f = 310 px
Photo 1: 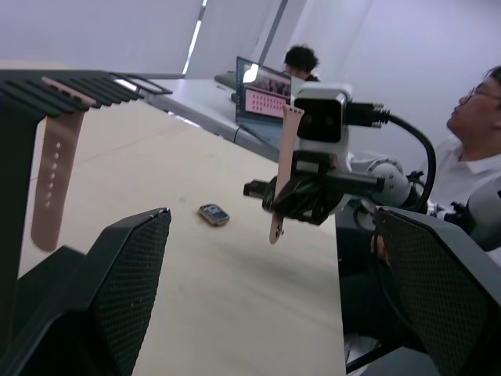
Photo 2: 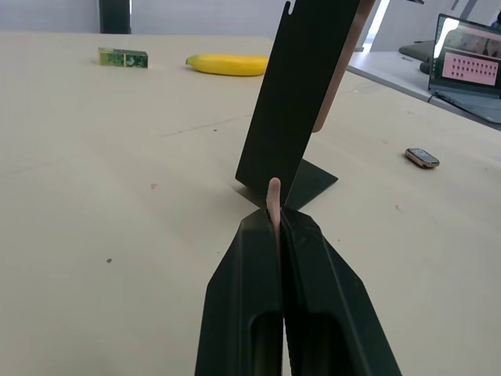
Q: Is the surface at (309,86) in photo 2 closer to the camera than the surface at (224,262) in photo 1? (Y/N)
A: Y
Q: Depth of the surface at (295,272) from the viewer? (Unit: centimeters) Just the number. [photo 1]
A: 39.6
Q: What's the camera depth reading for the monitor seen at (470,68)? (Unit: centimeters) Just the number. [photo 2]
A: 104.2
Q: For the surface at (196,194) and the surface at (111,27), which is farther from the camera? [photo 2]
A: surface at (111,27)
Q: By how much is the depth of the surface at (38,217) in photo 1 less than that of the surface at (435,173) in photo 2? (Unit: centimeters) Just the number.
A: 21.6
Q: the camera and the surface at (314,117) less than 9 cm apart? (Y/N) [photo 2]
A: N
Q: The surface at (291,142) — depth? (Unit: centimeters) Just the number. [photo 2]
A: 21.5
